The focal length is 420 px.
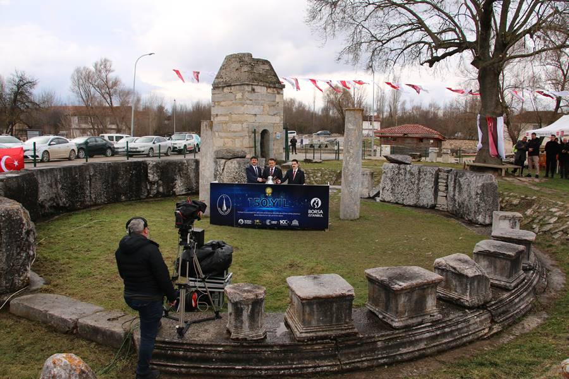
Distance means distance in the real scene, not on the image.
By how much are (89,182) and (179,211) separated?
7894 millimetres

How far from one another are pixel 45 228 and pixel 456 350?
327 inches

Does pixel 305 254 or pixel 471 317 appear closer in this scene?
pixel 471 317

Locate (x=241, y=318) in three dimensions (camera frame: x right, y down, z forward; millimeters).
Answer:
(-421, 1275, 4148)

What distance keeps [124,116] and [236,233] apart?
50607 millimetres

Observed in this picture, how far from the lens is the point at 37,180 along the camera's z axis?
376 inches

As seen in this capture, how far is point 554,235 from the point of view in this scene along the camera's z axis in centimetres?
876

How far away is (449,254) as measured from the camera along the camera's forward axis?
768 centimetres

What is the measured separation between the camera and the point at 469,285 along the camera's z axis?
490cm

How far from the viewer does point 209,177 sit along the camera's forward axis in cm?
1066

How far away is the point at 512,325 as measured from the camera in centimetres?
500

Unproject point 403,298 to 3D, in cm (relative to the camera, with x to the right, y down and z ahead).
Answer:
(125, 114, 441)

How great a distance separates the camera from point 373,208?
40.3 ft

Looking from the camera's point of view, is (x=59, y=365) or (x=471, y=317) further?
(x=471, y=317)

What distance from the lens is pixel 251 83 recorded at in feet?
57.5

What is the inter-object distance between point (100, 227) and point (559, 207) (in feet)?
33.6

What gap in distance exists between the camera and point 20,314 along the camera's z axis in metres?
5.04

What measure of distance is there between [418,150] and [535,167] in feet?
56.9

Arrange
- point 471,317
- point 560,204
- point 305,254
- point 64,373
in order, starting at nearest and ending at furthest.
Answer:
point 64,373 → point 471,317 → point 305,254 → point 560,204

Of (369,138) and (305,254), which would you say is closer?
(305,254)

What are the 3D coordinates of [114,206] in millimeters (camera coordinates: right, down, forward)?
(-4696, 481, 11633)

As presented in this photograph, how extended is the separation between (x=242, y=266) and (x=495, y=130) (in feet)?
36.6

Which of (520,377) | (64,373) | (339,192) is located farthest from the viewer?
(339,192)
